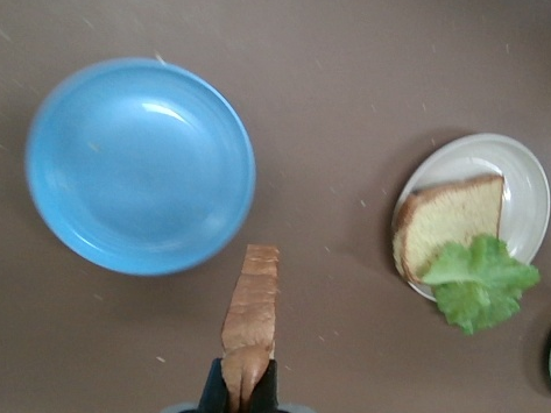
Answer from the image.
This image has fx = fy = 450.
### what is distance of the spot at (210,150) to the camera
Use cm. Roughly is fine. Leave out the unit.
43

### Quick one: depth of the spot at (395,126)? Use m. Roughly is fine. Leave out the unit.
0.48

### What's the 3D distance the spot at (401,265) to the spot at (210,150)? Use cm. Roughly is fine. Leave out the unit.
24

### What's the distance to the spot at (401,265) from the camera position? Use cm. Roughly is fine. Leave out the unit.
49

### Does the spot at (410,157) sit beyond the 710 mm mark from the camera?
No.

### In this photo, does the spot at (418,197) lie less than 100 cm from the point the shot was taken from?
Yes.

